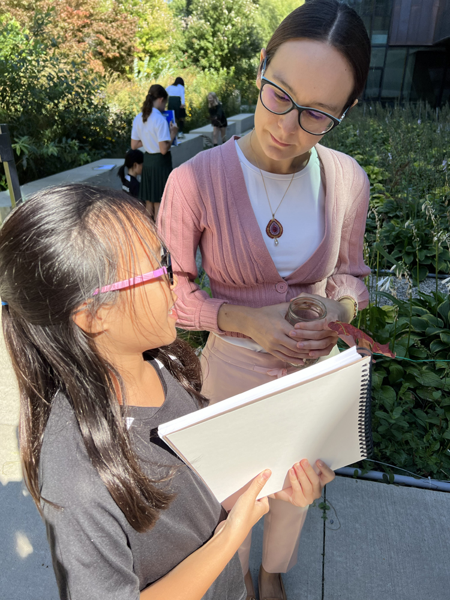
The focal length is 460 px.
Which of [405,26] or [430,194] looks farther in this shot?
[405,26]

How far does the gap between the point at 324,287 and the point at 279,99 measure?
65 cm

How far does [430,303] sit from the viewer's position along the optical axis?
3.46 m

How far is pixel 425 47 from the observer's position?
11.2m

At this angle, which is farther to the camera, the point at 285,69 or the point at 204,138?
the point at 204,138

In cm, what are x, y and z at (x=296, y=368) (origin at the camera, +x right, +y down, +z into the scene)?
(23, 22, 149)

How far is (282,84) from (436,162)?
505 centimetres

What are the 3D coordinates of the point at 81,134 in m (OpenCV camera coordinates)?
(-2.95, -3.42, 9.41)

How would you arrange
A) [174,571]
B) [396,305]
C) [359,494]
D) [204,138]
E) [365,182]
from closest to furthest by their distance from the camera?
[174,571]
[365,182]
[359,494]
[396,305]
[204,138]

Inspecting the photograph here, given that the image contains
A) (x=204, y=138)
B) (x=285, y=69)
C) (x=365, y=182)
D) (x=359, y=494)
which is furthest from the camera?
(x=204, y=138)

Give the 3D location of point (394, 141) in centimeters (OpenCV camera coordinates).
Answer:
(228, -213, 614)

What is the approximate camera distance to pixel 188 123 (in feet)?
50.1

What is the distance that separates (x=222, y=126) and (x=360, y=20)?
12099 mm

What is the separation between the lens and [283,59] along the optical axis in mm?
1299

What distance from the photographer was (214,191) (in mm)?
1434

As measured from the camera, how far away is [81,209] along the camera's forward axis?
2.98ft

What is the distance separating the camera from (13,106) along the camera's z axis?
7520mm

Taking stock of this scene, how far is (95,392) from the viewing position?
0.95 meters

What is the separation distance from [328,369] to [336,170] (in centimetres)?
91

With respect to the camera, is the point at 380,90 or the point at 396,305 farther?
the point at 380,90

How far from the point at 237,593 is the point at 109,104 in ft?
39.8

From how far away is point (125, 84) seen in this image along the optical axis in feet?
48.1

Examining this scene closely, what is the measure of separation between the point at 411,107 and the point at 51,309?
36.9 feet
